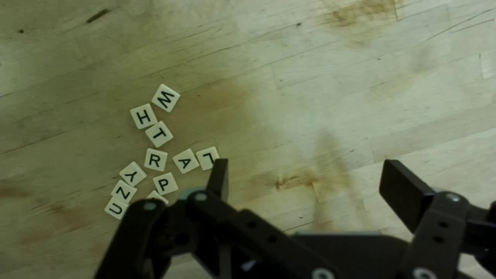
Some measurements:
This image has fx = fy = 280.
Does the width of the tile at [142, 112] exceed 43 mm?
A: Yes
B: No
B
